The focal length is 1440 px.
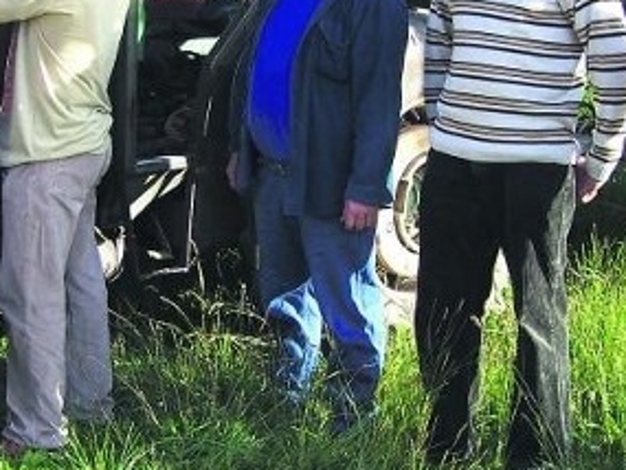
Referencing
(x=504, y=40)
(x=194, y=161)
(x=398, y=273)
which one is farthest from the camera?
(x=398, y=273)

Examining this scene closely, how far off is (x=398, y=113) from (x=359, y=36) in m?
0.25

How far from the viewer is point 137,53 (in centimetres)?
464

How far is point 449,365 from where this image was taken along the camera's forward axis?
414cm

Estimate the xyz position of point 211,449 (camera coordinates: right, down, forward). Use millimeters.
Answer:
(-293, 618, 4187)

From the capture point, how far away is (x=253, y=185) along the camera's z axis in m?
4.56

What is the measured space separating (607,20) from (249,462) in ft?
5.15

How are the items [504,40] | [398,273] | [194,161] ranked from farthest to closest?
[398,273] > [194,161] > [504,40]

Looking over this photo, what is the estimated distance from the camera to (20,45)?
13.6 feet

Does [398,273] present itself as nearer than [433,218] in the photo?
No

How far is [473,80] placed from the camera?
3908mm

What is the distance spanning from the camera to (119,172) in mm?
4678

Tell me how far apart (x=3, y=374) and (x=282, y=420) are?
3.66 ft

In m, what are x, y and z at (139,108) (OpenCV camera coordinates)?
(-0.62, -0.45, 5.08)

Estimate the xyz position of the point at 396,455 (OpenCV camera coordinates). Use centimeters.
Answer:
(23, 62, 410)

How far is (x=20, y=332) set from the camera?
13.9 ft

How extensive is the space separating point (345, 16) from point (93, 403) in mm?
1435

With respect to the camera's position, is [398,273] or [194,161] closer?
[194,161]

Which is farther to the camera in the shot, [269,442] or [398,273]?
[398,273]

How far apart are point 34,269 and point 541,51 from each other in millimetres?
1592

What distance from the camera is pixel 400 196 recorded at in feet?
18.3

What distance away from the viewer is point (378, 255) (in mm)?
5506

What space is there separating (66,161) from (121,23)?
464mm
